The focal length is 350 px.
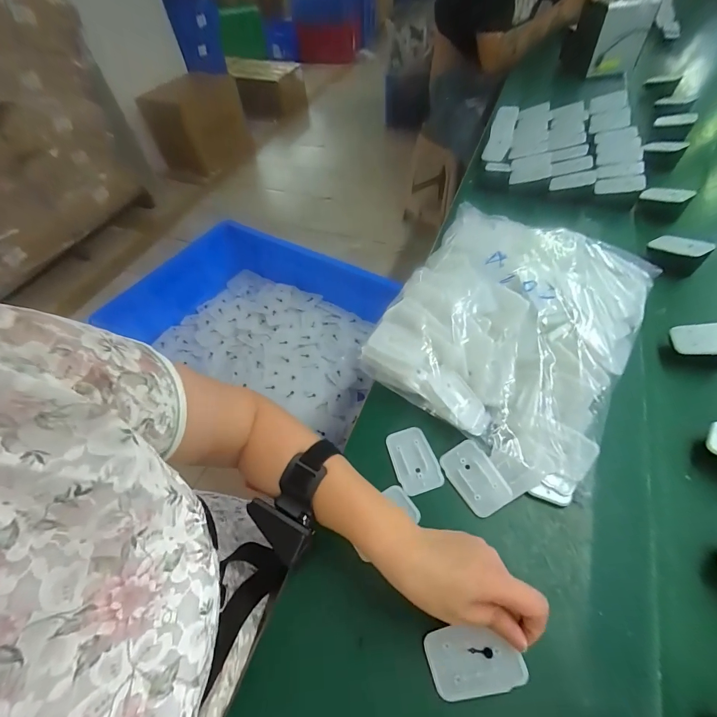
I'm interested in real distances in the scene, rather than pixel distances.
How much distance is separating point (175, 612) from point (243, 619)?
0.157m

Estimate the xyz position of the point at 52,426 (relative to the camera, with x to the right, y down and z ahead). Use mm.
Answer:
(-139, 31, 159)

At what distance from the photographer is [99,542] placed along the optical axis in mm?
166

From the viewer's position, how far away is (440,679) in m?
0.272

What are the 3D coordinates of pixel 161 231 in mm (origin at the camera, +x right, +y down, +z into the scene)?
(-892, -575, 1588)

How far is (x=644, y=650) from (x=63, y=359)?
0.448 metres

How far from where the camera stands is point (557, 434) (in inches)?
13.67

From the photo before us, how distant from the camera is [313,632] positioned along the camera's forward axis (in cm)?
31.3

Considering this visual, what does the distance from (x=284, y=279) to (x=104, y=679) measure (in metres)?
0.763

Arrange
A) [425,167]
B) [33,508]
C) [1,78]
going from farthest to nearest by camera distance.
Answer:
[425,167] → [1,78] → [33,508]

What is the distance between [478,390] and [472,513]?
0.407 feet

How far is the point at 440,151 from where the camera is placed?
1382 millimetres

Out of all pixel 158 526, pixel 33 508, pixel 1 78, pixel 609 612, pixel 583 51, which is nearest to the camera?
pixel 33 508

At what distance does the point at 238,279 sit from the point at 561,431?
0.769m

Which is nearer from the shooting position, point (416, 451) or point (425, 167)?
point (416, 451)

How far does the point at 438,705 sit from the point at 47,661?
0.895 ft

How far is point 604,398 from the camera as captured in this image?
0.350 m

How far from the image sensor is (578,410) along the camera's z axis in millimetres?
348

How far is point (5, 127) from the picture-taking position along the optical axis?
1.142 m

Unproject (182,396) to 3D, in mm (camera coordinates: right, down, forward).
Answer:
(-128, 28, 254)

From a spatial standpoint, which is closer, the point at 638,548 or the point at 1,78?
the point at 638,548

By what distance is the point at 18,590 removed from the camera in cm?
14.2
